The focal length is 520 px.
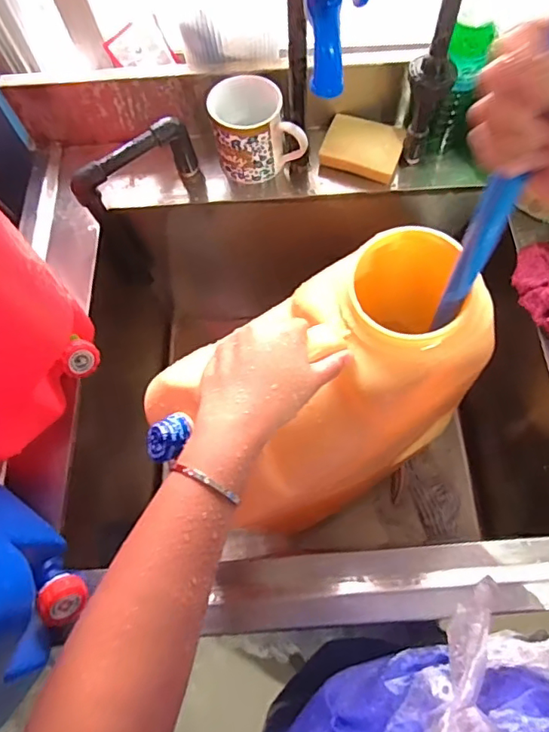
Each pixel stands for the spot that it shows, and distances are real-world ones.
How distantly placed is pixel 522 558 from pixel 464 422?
0.381 metres

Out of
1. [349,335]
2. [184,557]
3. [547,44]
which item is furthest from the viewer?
[349,335]

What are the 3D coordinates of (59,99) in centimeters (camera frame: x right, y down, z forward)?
(-27.2, -34.1, 65.0)

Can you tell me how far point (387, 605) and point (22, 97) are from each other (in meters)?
0.721

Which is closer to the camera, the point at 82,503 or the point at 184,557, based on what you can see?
the point at 184,557

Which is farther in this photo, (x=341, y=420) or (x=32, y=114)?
(x=32, y=114)

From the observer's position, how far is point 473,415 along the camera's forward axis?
0.851m

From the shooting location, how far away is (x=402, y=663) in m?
0.411

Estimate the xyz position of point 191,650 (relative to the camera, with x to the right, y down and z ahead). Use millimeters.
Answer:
(-48, 166, 332)

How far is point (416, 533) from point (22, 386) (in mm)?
638

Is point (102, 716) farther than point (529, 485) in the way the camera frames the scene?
No

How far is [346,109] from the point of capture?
67.1 cm

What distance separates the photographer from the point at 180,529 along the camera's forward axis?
1.123ft

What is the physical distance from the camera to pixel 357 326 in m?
0.450

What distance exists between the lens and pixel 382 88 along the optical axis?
63.8 centimetres

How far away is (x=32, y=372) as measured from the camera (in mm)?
473

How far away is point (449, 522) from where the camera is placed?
833mm

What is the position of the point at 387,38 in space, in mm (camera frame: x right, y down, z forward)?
(162, -470, 695)

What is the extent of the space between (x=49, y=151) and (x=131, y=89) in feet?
0.519

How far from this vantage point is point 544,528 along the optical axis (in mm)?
669

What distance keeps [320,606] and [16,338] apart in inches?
14.44

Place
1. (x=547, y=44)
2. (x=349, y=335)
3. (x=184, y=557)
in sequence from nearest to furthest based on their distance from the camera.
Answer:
(x=547, y=44) → (x=184, y=557) → (x=349, y=335)

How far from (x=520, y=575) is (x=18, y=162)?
33.02 inches
